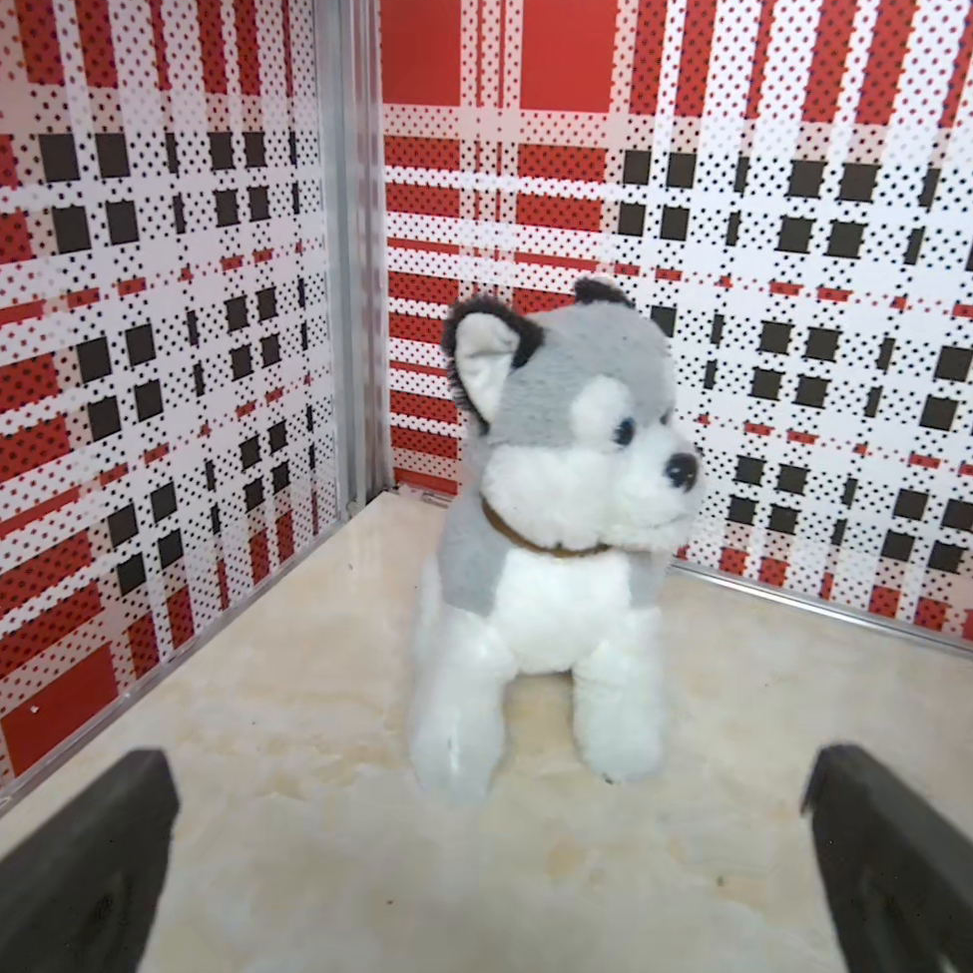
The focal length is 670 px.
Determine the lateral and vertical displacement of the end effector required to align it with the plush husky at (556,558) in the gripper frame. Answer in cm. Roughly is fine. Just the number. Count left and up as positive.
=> (-3, -12)
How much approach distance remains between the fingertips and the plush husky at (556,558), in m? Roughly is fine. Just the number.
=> 0.19
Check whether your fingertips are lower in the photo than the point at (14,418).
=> yes
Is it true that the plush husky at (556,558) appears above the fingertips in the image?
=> yes
